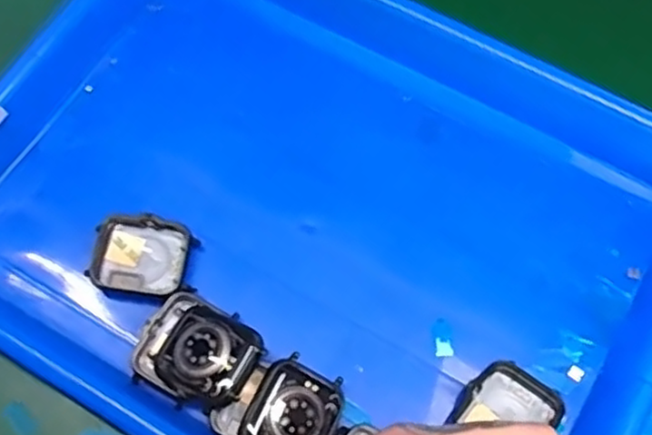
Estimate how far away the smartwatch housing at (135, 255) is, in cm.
32.7
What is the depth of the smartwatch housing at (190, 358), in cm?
30.4
